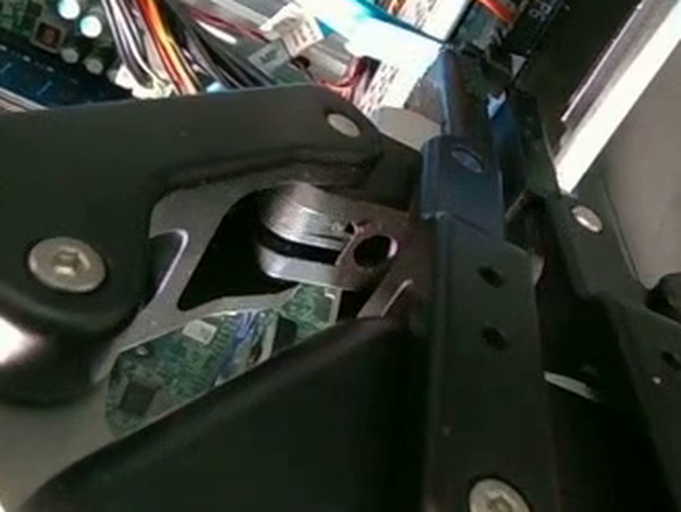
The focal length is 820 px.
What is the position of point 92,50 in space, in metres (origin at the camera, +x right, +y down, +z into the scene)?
(-0.092, -0.077, 0.308)

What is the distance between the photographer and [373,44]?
165 mm

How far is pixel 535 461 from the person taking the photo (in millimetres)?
72

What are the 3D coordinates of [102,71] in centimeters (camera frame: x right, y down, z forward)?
(-8.9, -6.9, 31.0)

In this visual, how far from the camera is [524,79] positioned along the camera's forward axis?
159 mm

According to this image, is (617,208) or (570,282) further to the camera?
(617,208)

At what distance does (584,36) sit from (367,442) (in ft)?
0.349

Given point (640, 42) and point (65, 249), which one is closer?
point (65, 249)

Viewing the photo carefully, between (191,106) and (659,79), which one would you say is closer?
(191,106)

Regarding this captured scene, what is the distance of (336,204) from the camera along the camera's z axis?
11.0 cm

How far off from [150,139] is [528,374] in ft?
0.157

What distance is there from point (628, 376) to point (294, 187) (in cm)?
4.7

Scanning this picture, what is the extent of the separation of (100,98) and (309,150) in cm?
22.8

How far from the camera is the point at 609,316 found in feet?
0.316

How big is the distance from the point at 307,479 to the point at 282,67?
210mm

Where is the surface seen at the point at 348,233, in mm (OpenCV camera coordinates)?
(1, -3, 114)

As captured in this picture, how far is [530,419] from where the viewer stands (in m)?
0.076

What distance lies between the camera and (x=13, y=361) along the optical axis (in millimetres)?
72

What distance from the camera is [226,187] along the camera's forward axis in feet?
0.316

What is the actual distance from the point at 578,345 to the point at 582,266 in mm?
14

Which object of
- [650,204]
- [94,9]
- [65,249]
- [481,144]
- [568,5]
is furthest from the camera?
[94,9]

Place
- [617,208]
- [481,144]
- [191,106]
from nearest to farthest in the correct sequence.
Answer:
[191,106], [481,144], [617,208]

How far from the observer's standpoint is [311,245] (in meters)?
0.114
